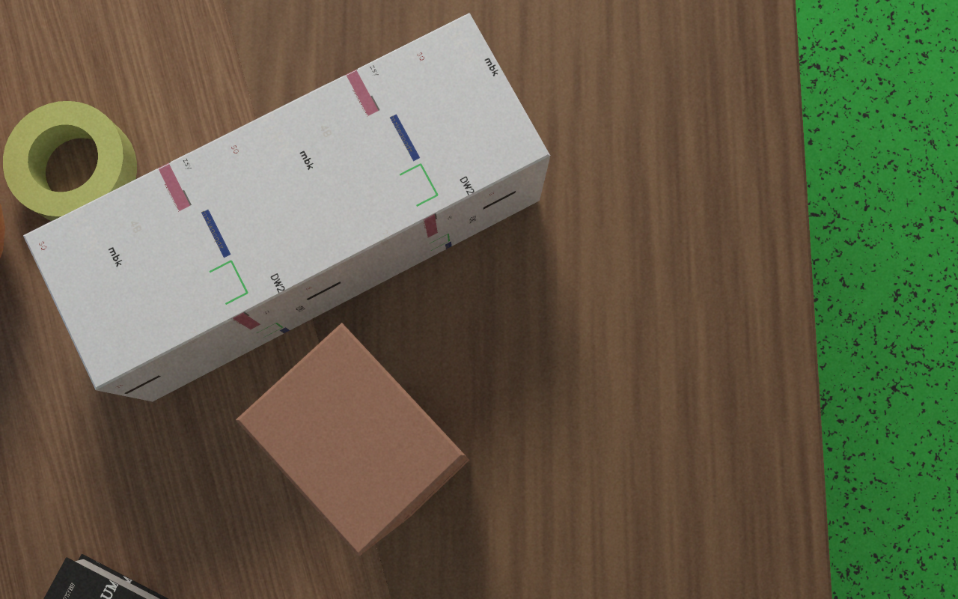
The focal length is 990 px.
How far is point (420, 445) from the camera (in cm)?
25.3
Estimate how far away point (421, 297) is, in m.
0.463
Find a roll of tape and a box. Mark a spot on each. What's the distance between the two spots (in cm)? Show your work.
Roll of tape: at (50, 135), depth ≈ 46.1 cm
Box: at (291, 214), depth ≈ 39.6 cm
Gap across the image ≈ 13.1 cm
Depth gap = 46.1 − 39.6 = 6.5 cm
Distance = √(gap across the image² + depth gap²) = √(13.1² + 6.5²) = 14.6 cm
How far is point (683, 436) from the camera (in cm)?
45.2
